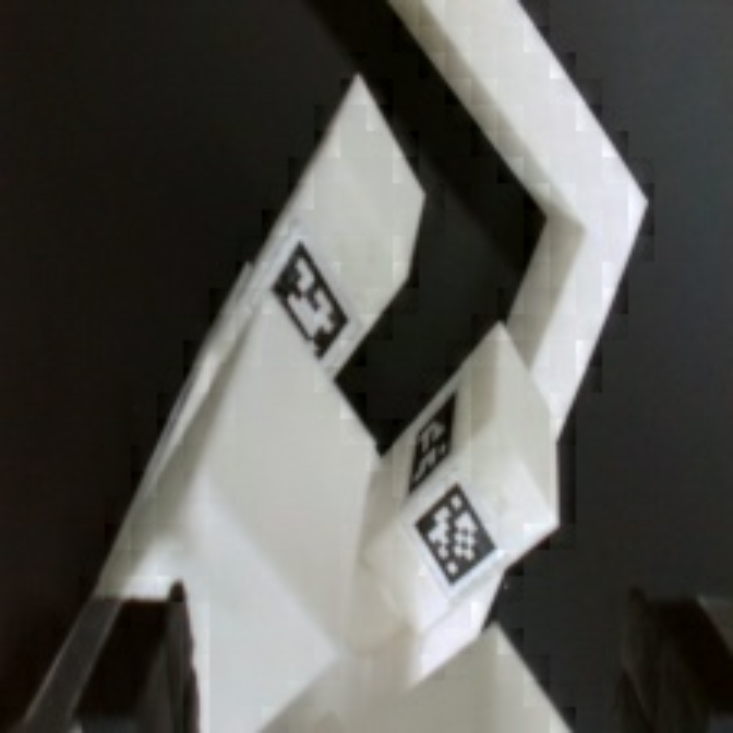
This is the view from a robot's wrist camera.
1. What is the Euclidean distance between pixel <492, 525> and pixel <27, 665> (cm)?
18.9 cm
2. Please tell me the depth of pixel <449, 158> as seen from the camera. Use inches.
8.5 in
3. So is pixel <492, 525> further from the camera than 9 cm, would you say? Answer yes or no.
yes
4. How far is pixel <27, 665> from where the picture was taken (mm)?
211 mm
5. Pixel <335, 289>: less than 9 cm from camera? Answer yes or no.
no
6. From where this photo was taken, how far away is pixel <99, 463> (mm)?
206 mm
